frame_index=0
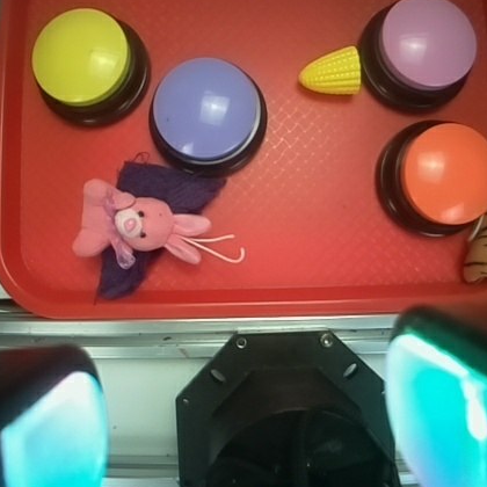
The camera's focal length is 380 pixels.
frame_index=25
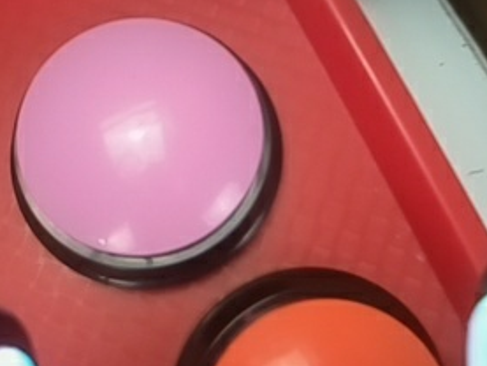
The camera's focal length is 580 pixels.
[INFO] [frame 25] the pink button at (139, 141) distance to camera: 16 centimetres.
